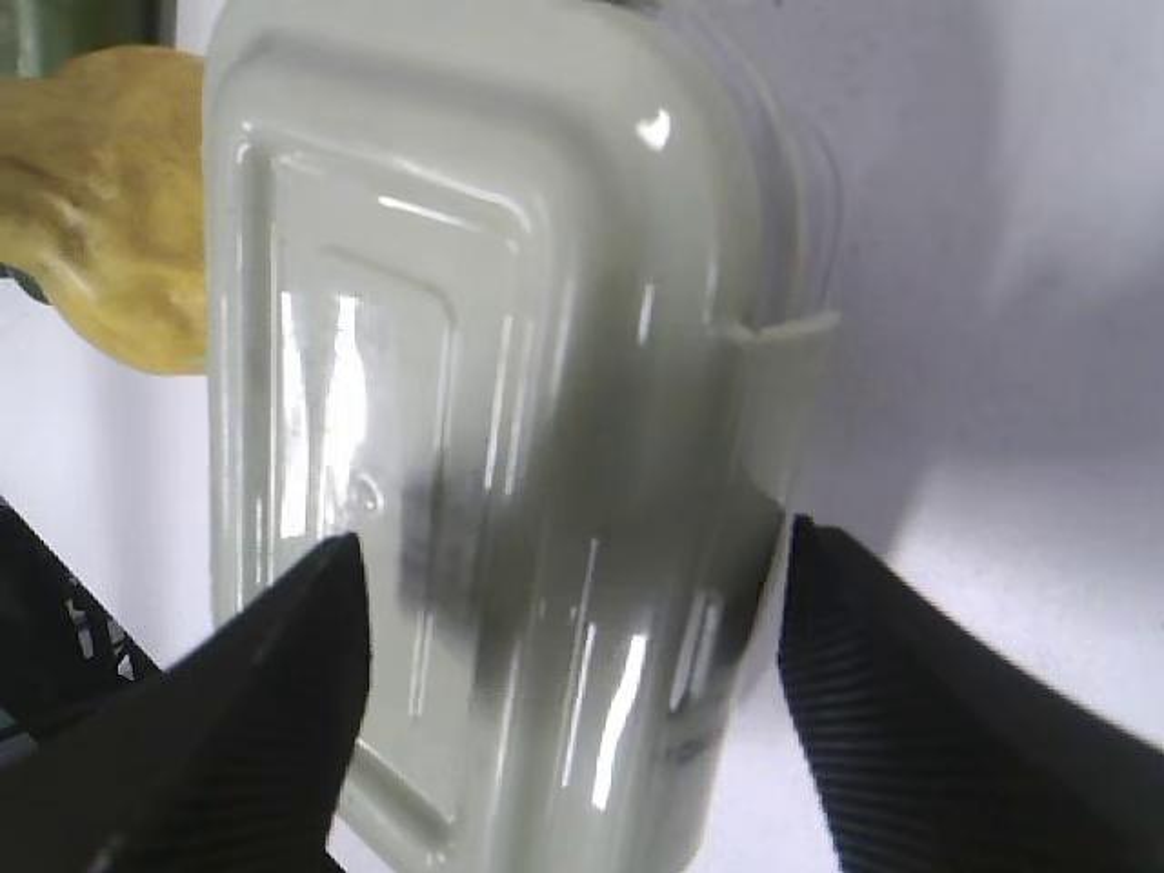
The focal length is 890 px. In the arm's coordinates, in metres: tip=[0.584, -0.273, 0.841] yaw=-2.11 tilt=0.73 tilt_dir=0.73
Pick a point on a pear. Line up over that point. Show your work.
Pear: at (110, 202)
Where the gripper would land: (758, 495)
Gap right in the image ≈ -0.124 m
Gap up in the image ≈ 0.051 m
Image right, in the arm's axes = (cos(yaw), sin(yaw)) = (cos(-2.11), sin(-2.11)) = (-0.513, -0.858)
Image up, in the arm's axes = (-sin(yaw), cos(yaw)) = (0.858, -0.513)
Move = gap right × image right + gap up × image up = -0.124 × (-0.513, -0.858) + 0.051 × (0.858, -0.513) = (0.107, 0.080) m
Goal = tip + move = (0.584, -0.273) + (0.107, 0.080) = (0.691, -0.193) m
Length of the move = √(0.107² + 0.080²) = 0.134 m
Already lined up (within 0.02 m)? 0.134 ≥ 0.02, so no
